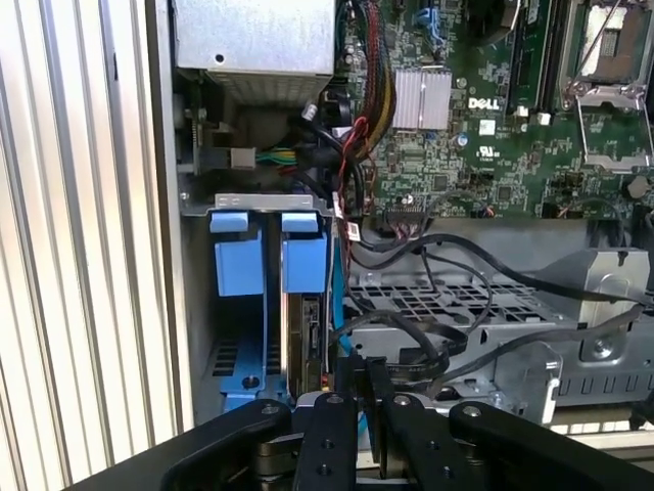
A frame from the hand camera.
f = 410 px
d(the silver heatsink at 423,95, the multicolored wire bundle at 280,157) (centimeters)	13.2
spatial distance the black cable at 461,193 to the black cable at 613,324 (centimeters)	14.3
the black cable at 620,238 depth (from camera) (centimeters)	37.3
